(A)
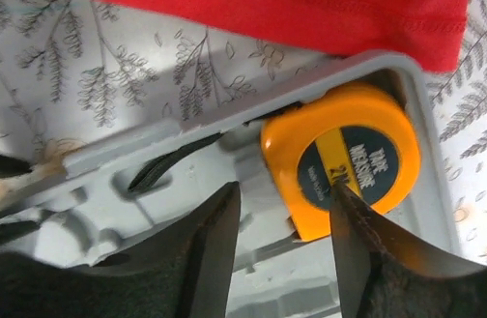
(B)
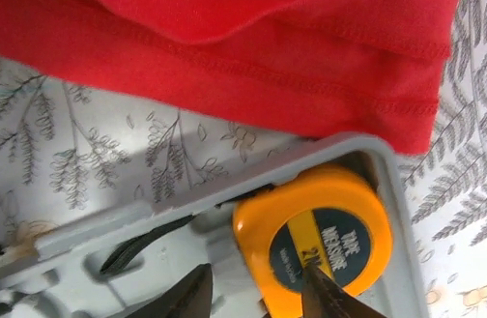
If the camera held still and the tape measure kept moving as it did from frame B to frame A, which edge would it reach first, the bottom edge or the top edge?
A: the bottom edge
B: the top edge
B
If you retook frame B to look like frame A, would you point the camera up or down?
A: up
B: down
B
